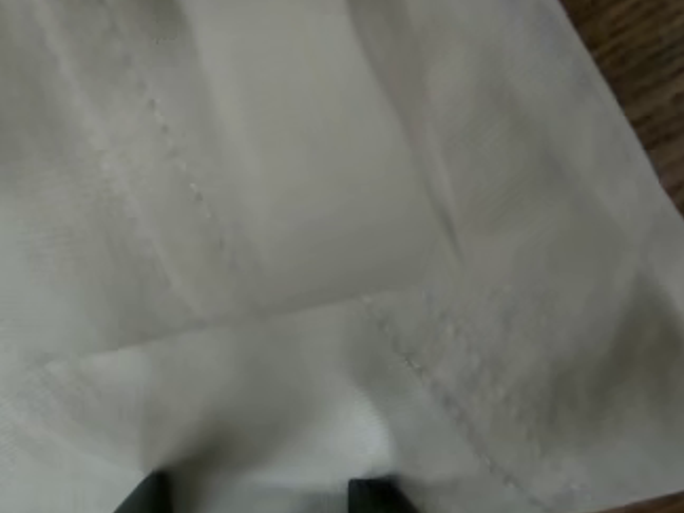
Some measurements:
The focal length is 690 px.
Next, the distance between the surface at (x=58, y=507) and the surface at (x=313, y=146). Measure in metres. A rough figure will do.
0.07 meters
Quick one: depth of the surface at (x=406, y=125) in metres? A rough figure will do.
0.07 meters
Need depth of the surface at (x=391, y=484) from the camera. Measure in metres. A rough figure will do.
0.09 meters
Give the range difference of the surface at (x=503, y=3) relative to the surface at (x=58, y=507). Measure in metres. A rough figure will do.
-0.03 meters
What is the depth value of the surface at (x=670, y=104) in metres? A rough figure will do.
0.07 meters
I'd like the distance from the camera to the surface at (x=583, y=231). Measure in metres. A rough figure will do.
0.08 meters
